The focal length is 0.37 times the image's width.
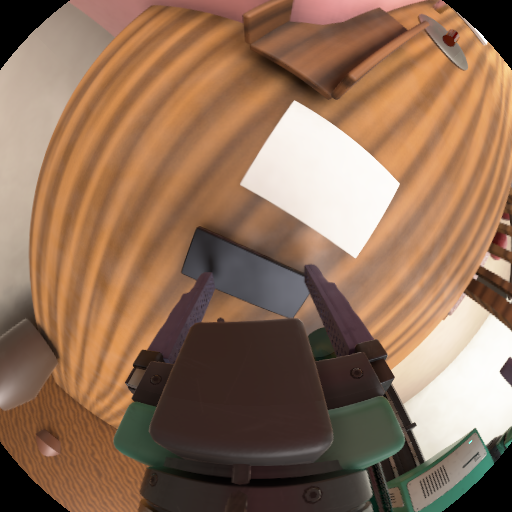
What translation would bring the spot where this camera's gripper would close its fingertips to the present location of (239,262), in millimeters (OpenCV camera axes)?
(-18, -13, 10)

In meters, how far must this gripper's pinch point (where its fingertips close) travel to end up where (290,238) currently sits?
0.05

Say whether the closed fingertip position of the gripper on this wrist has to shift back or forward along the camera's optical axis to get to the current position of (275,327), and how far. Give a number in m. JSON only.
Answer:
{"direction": "back", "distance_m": 0.123}

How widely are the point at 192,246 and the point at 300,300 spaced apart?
0.397ft

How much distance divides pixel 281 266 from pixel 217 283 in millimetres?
65

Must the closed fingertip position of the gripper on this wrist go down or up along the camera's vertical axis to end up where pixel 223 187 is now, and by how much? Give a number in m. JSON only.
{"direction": "up", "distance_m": 0.081}

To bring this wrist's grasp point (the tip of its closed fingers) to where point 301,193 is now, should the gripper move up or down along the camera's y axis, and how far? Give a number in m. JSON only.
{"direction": "up", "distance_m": 0.075}

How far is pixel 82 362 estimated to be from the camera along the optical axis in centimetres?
28.8

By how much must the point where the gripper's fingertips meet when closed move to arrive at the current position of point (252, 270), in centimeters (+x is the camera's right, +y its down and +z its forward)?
(-0.6, -0.5, 1.3)

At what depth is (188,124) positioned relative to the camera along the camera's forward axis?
0.14 m

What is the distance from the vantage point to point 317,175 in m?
0.16

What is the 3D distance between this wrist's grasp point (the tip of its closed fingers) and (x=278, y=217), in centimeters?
5.8

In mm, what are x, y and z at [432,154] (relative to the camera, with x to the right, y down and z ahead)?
(220, -127, 140)

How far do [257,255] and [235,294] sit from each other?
0.05 m

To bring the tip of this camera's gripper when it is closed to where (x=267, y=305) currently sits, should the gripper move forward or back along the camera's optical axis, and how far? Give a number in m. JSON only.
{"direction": "forward", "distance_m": 0.025}

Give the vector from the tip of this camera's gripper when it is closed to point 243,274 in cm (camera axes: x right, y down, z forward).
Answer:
(-1.4, -0.1, 1.4)

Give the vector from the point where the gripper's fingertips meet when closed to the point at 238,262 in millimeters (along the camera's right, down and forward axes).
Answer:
(-19, -13, 10)

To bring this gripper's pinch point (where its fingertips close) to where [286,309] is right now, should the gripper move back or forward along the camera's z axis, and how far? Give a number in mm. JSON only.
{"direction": "forward", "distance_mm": 27}

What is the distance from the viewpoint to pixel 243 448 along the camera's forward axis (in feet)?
0.06

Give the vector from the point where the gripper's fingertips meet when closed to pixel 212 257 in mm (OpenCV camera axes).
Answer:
(-43, -17, 9)
